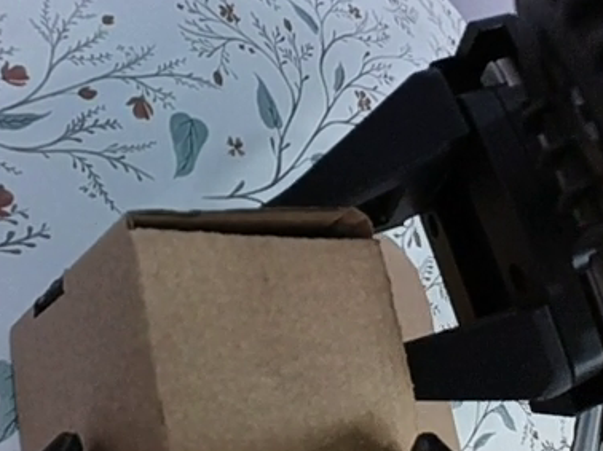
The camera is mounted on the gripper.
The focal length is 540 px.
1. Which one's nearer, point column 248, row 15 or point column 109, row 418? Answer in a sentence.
Of point column 109, row 418 and point column 248, row 15, the one nearer the lens is point column 109, row 418.
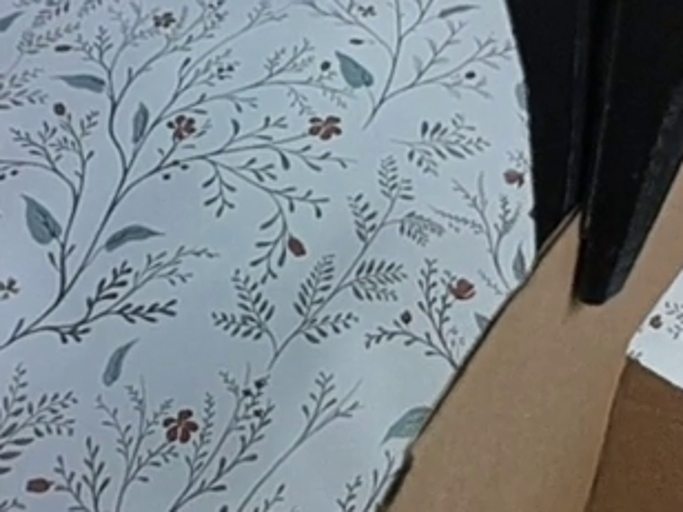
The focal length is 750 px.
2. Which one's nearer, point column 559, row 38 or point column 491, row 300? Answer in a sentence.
Of point column 491, row 300 and point column 559, row 38, the one nearer the lens is point column 559, row 38.
